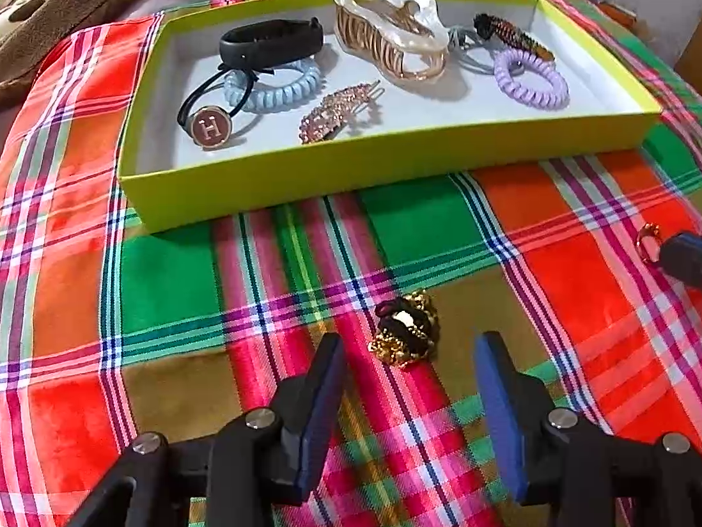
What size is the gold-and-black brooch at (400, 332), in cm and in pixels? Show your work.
Actual size ≈ 2.4 cm
Edge pixels: (371, 339), (438, 323)
Size in the image = √((438 - 371)² + (339 - 323)²) = 69 px
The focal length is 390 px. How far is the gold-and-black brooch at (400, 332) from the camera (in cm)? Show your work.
Depth = focal length · actual size / size in the image = 390 · 2.4 / 69 = 13.6 cm
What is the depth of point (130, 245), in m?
0.136
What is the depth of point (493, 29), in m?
0.242
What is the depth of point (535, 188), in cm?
18.2
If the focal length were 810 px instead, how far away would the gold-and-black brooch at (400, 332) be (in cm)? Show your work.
Depth = focal length · actual size / size in the image = 810 · 2.4 / 69 = 28.2 cm
